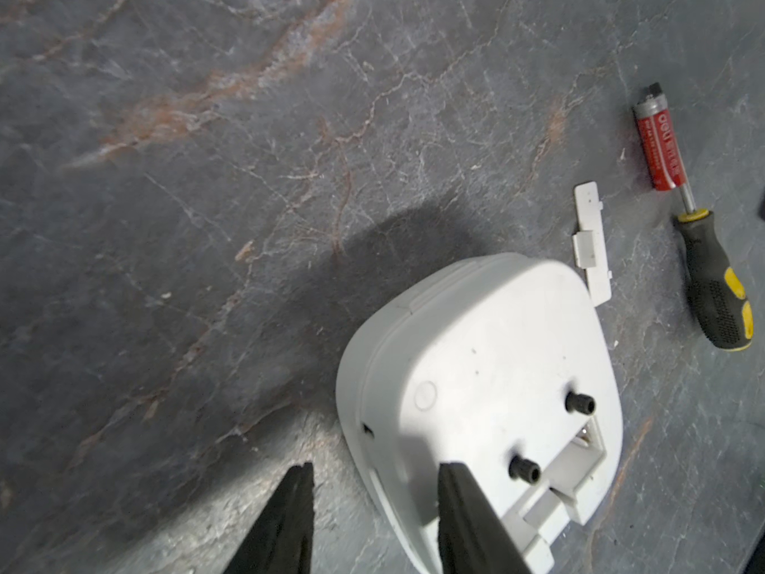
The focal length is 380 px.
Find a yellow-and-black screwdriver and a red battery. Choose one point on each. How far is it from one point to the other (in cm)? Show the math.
Yellow-and-black screwdriver: at (717, 292), depth ≈ 22.0 cm
Red battery: at (653, 114), depth ≈ 20.0 cm
Gap in the image plane ≈ 10.4 cm
Depth gap = 22.0 − 20.0 = 2.0 cm
Straight-line distance = √(gap in the image plane² + depth gap²) = √(10.4² + 2.0²) = 10.6 cm
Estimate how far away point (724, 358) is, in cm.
26.3
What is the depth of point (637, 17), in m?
0.206
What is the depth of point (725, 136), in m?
0.258
